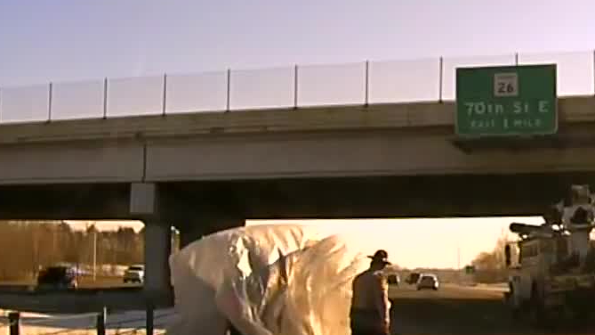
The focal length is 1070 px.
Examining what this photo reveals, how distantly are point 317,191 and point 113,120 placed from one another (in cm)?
982

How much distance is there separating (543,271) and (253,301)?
51.7 ft

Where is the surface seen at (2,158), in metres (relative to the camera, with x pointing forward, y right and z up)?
(43.70, -11.86, 0.37)

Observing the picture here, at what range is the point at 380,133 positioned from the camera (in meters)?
38.8

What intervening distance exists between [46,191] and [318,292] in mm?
32672

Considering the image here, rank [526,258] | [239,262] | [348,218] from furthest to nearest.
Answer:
1. [348,218]
2. [526,258]
3. [239,262]

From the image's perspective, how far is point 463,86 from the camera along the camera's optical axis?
36537 millimetres

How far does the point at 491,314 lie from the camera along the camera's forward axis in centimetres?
3890

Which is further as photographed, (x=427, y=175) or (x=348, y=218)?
(x=348, y=218)

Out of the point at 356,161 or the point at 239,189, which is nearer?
the point at 356,161

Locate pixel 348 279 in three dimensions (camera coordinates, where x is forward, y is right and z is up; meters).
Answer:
(17.57, 0.83, -1.83)

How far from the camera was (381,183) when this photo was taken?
4302 cm

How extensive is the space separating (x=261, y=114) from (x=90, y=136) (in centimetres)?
717

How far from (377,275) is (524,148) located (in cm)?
2352

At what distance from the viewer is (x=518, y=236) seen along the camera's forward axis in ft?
116

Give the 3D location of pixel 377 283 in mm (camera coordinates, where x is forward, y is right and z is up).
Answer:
(15048, 1128, -1634)

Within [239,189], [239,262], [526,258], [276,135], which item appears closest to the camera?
[239,262]

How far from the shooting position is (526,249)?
3349 cm

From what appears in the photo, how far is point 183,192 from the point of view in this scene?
149ft

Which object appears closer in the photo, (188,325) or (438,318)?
(188,325)

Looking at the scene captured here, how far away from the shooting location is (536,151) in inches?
1478

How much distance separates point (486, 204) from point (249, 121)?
18041 mm

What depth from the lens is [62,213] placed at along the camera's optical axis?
61524mm
